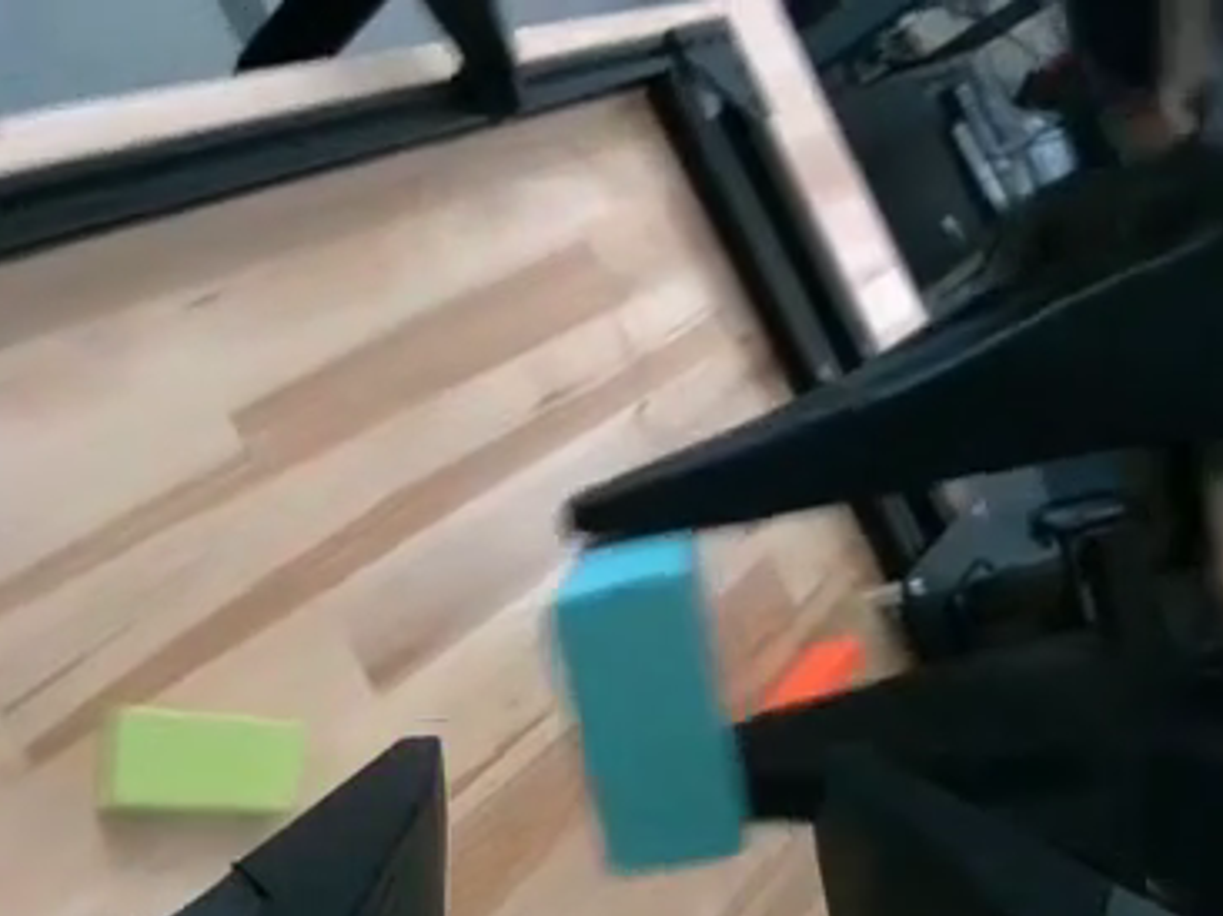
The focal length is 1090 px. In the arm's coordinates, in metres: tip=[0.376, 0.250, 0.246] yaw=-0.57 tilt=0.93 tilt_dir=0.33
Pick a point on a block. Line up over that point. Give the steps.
Block: pixel (653, 700)
Where the gripper would land: (665, 799)
Offset right in the picture ≈ -0.005 m
Offset up in the picture ≈ 0.009 m
Picture right, in the arm's axes = (cos(yaw), sin(yaw)) = (cos(-0.57), sin(-0.57)) = (0.842, -0.540)
Picture up, in the arm's axes = (-sin(yaw), cos(yaw)) = (0.540, 0.842)
Move = offset right * picture right + offset up * picture up = -0.005 * (0.842, -0.540) + 0.009 * (0.540, 0.842) = (0.001, 0.010) m
New position = tip + move = (0.376, 0.250) + (0.001, 0.010) = (0.377, 0.260) m
Length of the move = sqrt(0.001^2 + 0.010^2) = 0.010 m
Lined up already (within 0.02 m)? 0.010 < 0.02, so yes
